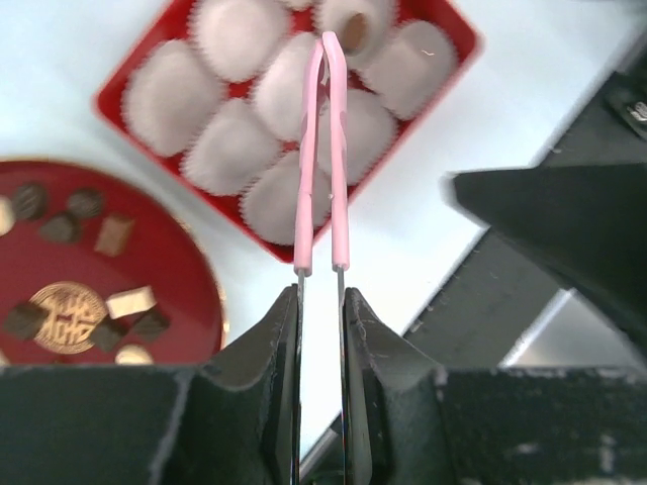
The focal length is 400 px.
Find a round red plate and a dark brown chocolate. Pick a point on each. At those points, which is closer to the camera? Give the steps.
Round red plate: at (163, 260), depth: about 37.4 cm
Dark brown chocolate: at (30, 197), depth: about 33.6 cm
Compare the depths: 33.6 < 37.4
Closer to the camera: dark brown chocolate
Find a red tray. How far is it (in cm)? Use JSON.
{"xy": [169, 19], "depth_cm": 30.6}
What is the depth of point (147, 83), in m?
0.328
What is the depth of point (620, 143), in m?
0.416
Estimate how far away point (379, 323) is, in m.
0.102
